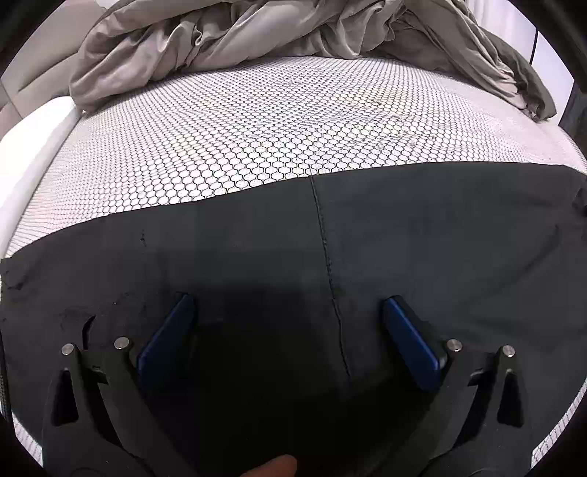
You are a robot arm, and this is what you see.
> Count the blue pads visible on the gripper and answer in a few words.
Two blue pads.
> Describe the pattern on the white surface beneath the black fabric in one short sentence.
It has a honeycomb pattern of small cells with dark outlines.
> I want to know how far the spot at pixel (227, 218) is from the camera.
I'd say 6.3 inches.
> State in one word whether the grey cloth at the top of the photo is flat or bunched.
Bunched
